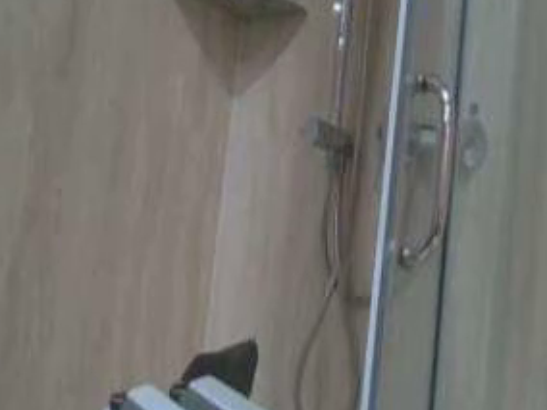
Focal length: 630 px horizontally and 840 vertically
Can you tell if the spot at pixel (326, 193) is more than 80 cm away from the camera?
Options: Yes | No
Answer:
Yes
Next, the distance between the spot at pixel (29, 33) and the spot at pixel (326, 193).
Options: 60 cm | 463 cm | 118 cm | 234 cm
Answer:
60 cm
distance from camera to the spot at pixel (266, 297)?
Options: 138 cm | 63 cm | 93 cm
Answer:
138 cm
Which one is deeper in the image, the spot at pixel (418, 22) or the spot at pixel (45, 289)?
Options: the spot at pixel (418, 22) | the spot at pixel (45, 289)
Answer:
the spot at pixel (45, 289)
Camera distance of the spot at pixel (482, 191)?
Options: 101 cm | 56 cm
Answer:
101 cm
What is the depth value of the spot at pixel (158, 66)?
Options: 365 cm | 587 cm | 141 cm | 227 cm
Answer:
141 cm
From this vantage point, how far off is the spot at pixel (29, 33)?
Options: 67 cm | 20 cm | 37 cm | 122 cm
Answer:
122 cm
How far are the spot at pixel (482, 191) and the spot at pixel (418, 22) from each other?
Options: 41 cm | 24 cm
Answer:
41 cm
